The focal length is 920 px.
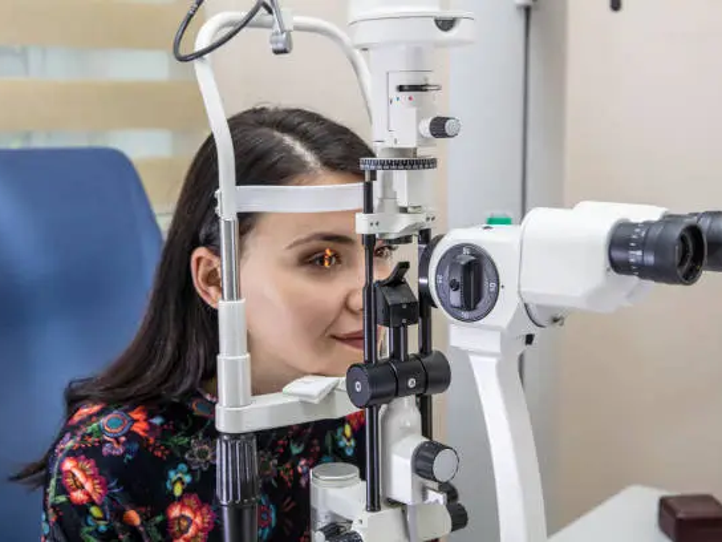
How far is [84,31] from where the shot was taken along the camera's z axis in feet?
6.15

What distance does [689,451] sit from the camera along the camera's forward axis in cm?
179

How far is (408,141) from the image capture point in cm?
80

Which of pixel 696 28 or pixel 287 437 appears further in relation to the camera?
pixel 696 28

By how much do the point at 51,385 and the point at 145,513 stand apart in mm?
451

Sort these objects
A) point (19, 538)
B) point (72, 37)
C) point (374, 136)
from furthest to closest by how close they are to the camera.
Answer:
point (72, 37) → point (19, 538) → point (374, 136)

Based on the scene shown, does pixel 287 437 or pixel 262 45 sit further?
pixel 262 45

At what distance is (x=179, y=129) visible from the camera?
6.75ft

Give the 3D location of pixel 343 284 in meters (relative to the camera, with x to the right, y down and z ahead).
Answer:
(-0.02, 0.02, 1.12)

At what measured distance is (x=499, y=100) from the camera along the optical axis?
1.68 m

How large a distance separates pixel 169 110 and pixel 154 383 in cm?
95

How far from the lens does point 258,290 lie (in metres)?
1.13

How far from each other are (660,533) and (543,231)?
2.81 feet

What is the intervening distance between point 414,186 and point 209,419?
1.80 feet

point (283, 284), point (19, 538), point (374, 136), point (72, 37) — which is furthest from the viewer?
point (72, 37)

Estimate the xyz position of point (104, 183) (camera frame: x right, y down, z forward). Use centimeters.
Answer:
(-46, -16, 164)

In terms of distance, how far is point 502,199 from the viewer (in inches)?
66.7

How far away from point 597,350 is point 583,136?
44 centimetres

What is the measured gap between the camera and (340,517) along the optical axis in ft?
2.89

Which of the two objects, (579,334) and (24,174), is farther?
(579,334)

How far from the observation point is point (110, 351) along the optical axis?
1.59 metres

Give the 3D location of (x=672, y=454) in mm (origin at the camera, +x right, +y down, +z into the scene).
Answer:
(611, 361, 1813)

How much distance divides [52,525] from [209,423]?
23cm
